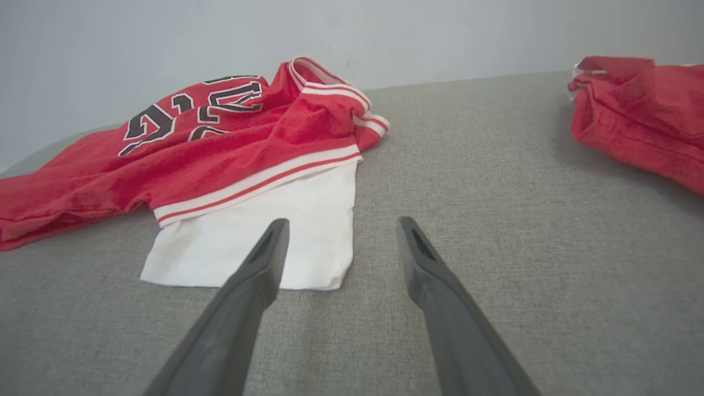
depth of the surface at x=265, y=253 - 9 centimeters.
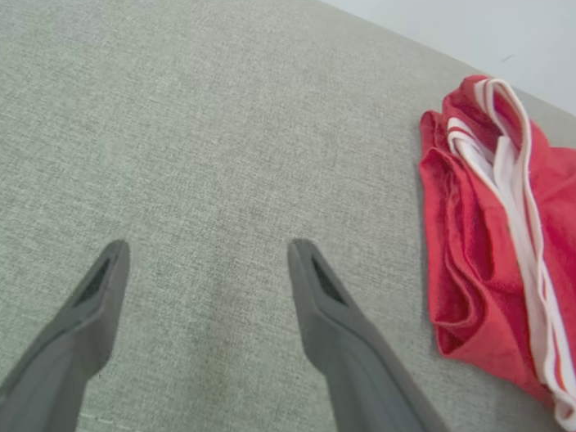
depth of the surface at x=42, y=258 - 12 centimeters.
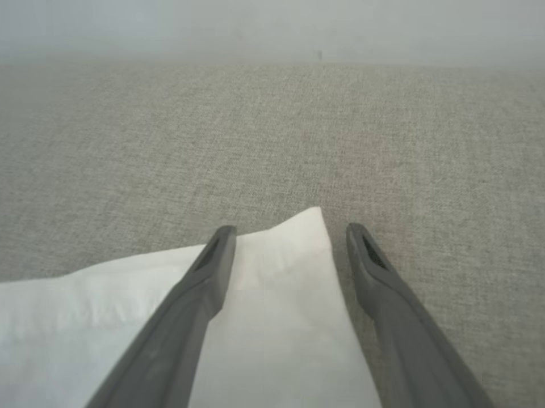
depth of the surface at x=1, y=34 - 32 centimeters.
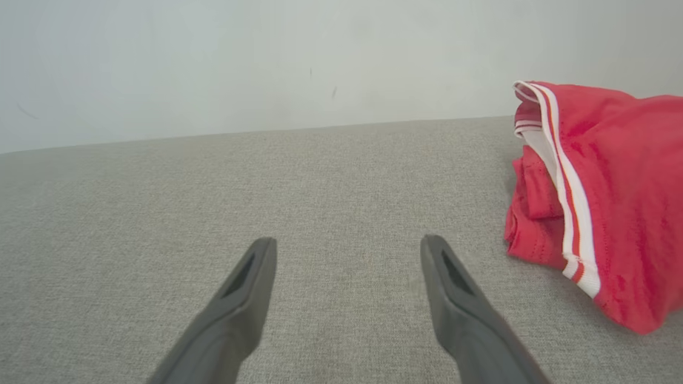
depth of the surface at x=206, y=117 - 61 centimeters.
